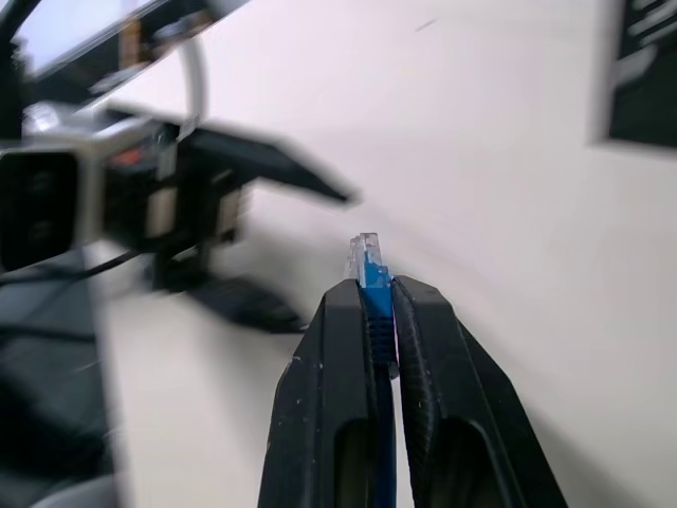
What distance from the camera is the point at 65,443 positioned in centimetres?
90.4

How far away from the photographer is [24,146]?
14.1cm

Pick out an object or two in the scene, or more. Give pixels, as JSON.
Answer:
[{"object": "blue ethernet cable", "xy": [372, 277]}]

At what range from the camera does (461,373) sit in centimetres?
6.4

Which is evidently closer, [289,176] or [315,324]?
[315,324]

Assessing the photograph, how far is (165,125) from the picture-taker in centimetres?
17.6

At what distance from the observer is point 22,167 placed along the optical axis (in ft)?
0.452

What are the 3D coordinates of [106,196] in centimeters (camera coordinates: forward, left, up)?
(17.0, 9.3, 2.4)

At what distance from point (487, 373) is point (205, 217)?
14.3 cm

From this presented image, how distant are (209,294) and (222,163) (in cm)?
6.8

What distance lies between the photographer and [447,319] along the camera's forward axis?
0.074 m

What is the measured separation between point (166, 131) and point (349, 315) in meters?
0.137

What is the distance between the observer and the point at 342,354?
6.7 centimetres

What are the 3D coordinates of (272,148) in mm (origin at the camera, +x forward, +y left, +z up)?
(173, 25, 44)

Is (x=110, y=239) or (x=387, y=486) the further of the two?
(x=110, y=239)

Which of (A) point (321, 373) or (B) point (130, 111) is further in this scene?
(B) point (130, 111)

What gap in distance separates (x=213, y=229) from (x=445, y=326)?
0.136 meters

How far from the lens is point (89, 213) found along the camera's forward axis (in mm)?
168
